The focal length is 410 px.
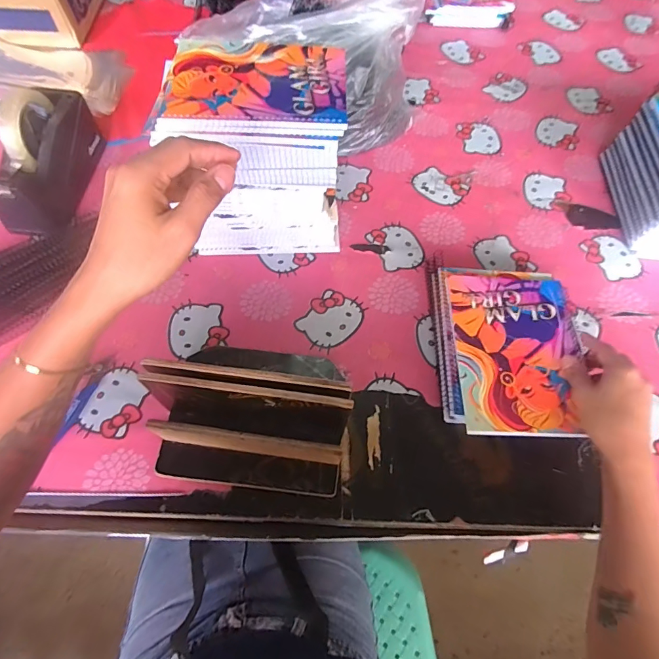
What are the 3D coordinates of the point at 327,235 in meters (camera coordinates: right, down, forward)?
(-0.003, -0.129, 0.561)

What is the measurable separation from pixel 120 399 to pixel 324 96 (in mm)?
418

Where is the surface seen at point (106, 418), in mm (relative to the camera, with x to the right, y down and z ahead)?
(-257, 101, 469)

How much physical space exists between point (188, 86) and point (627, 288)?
634mm

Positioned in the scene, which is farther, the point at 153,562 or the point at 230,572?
the point at 153,562

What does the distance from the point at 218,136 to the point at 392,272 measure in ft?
0.938

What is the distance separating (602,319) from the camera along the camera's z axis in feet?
1.858

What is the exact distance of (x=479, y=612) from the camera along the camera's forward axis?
3.854ft

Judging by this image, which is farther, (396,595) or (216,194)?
(396,595)

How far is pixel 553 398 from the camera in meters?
0.466

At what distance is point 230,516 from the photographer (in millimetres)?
435

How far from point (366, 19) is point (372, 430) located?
551 mm

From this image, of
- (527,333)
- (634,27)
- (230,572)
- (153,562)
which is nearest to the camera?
(527,333)

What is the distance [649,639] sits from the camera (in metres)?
0.340

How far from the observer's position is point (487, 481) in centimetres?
46.1

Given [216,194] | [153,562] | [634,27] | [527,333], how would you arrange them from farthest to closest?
[634,27] > [153,562] > [527,333] > [216,194]

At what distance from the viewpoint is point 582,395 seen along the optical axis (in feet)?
1.409

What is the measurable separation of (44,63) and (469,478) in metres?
1.054

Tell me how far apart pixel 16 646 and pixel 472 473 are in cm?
136.4

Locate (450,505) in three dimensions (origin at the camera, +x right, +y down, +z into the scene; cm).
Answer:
(12.9, 18.9, 44.7)

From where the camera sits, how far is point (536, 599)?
114.0 centimetres

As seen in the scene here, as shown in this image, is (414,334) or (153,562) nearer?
(414,334)

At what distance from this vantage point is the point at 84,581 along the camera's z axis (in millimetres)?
1149
